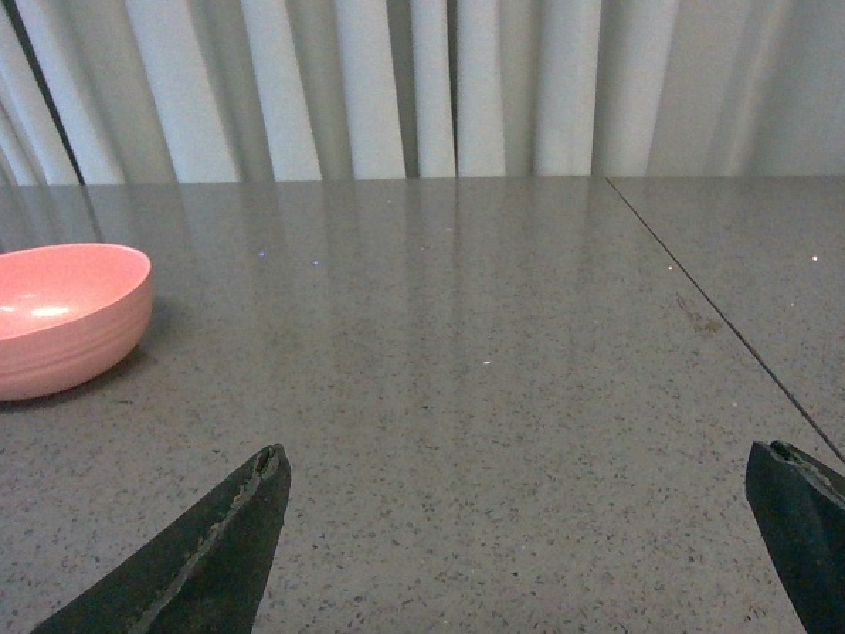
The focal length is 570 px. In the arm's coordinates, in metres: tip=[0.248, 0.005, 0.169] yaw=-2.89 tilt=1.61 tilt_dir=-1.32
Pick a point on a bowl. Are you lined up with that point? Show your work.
Bowl: at (74, 298)
Spot straight below the gripper: below the picture
Offset right in the picture ≈ -0.273 m
Offset up in the picture ≈ 0.272 m
Picture right, in the arm's axes = (cos(yaw), sin(yaw)) = (cos(-2.89), sin(-2.89)) = (-0.969, -0.249)
Picture up, in the arm's axes = (-sin(yaw), cos(yaw)) = (0.249, -0.969)
Move = offset right × picture right + offset up × picture up = -0.273 × (-0.969, -0.249) + 0.272 × (0.249, -0.969) = (0.332, -0.196) m
Goal = tip + move = (0.248, 0.005) + (0.332, -0.196) = (0.580, -0.191) m
Length of the move = √(0.332² + (-0.196)²) = 0.386 m
Lined up (within 0.02 m)? 0.386 ≥ 0.02, so no
